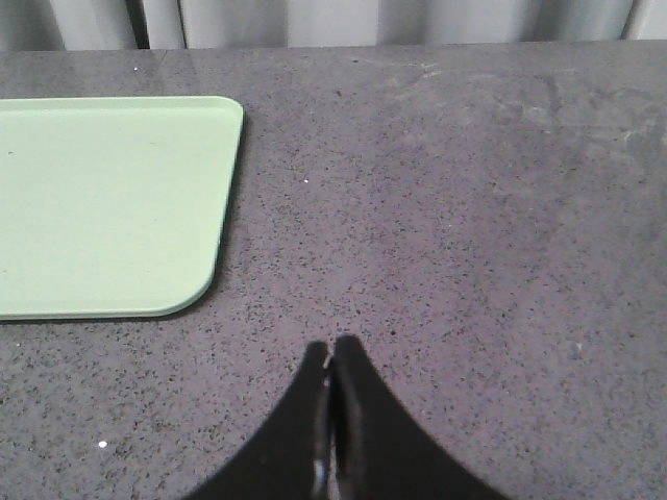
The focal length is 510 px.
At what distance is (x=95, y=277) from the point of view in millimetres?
358

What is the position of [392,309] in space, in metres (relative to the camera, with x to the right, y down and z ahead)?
(0.041, 0.047, 0.339)

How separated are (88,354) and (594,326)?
1.038 feet

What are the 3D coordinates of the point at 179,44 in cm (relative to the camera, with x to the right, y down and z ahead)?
(-18.2, -23.4, 62.5)

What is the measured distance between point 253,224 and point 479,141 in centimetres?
22.5

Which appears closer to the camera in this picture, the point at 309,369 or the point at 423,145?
the point at 309,369

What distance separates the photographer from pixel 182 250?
375 millimetres

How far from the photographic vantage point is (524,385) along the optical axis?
0.980ft

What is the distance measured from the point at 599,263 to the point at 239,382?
260 mm

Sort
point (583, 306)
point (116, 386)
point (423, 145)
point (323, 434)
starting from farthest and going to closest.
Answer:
point (423, 145) > point (583, 306) > point (116, 386) > point (323, 434)

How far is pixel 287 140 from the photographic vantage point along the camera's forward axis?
0.480 m

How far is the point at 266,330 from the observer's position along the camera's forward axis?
12.94 inches

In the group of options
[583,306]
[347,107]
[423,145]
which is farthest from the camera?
[347,107]

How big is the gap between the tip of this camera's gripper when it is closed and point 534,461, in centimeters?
20.2

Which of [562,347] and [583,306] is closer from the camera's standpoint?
[562,347]

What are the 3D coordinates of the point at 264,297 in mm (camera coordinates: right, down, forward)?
(-45, 40, 348)

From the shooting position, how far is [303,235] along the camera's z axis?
38.9 cm

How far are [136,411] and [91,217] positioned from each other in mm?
178

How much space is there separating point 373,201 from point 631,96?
1.018 ft

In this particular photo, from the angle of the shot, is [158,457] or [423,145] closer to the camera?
[158,457]

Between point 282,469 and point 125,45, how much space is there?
66.6cm

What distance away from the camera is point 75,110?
0.513 meters

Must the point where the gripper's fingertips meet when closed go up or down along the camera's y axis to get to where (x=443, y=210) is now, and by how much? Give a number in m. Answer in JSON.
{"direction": "up", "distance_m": 0.053}

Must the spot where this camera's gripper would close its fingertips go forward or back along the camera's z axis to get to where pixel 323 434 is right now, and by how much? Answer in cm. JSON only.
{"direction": "back", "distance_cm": 3.8}

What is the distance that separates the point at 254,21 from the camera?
0.616 meters

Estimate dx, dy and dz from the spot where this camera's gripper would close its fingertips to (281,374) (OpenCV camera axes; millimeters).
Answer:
(-32, 49, 190)

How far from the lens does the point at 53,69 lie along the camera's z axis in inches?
22.94
